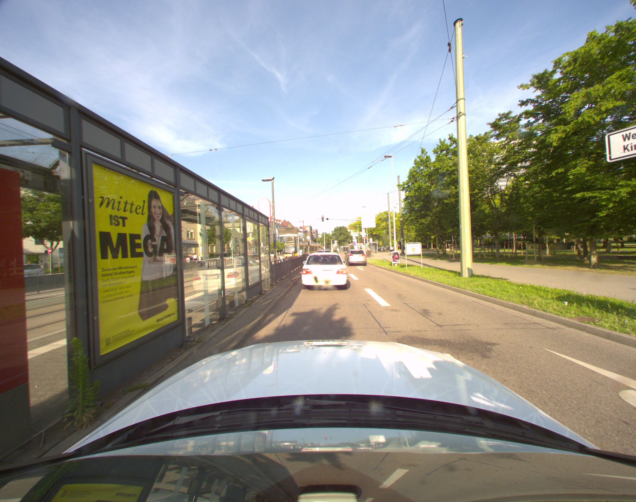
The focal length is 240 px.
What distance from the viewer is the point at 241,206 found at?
19.7 feet

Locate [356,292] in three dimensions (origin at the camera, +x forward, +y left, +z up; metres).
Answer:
(8.54, -1.23, -1.52)

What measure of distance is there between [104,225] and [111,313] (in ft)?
2.73

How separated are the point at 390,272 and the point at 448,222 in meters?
8.45

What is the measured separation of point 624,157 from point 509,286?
181 inches

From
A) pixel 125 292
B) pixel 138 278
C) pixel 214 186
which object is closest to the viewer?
pixel 125 292

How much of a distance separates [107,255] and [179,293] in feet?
3.94

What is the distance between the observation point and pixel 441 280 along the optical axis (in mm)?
10174

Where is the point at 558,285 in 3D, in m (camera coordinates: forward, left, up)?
(7.51, -7.46, -1.12)

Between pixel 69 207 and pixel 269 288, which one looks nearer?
pixel 69 207

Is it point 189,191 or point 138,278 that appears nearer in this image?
point 138,278

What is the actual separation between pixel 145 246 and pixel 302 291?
255 inches

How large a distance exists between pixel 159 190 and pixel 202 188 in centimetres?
112

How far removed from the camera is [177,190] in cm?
331

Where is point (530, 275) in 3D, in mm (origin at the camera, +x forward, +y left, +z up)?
(9821, -8592, -1063)

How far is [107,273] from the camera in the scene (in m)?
2.24

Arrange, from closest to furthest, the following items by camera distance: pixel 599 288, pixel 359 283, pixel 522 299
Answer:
pixel 522 299 < pixel 599 288 < pixel 359 283

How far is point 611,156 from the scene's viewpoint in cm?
427

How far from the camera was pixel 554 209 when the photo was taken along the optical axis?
1232 cm

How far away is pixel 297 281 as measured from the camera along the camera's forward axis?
1163 centimetres

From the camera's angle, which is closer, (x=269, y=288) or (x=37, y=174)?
(x=37, y=174)

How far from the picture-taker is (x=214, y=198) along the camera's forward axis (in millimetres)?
4586

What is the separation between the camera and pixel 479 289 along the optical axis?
791 centimetres
